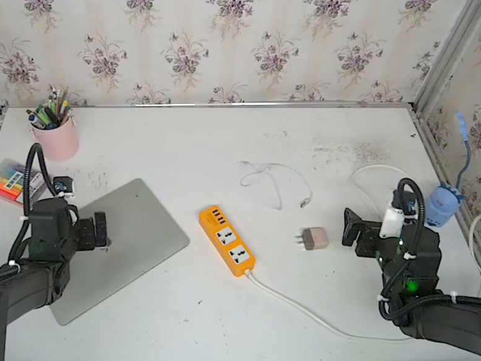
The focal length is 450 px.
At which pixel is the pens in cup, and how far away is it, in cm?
(56, 111), 104.9 cm
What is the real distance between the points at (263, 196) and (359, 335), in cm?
34.7
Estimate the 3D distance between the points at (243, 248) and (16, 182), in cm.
54.3
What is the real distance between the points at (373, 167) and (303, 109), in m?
0.258
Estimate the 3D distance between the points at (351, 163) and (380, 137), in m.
0.123
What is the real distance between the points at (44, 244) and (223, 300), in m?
0.370
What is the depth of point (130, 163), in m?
1.091
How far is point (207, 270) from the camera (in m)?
0.923
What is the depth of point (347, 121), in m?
1.217
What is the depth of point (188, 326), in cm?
85.6
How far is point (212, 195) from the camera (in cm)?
103.4
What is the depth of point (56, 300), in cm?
69.0
